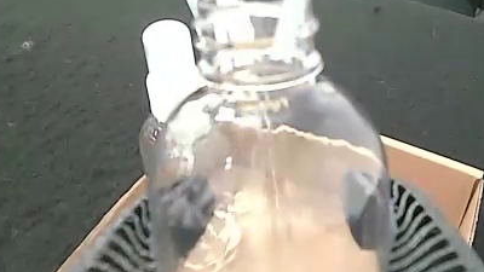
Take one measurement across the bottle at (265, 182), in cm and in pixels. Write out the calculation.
Real size ≈ 4.5 cm
Endpoints: (151, 182), (389, 182)
Size in pixels = 389 - 151 = 238 px
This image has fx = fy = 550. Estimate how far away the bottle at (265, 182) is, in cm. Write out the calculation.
Distance from the camera = focal length × real size / size in pixels = 550 × 4.5 / 238 = 10.4 cm
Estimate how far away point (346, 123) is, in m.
0.103
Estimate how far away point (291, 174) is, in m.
0.097
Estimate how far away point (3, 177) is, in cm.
38.7
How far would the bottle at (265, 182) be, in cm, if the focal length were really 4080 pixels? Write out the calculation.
Distance from the camera = focal length × real size / size in pixels = 4080 × 4.5 / 238 = 77.1 cm
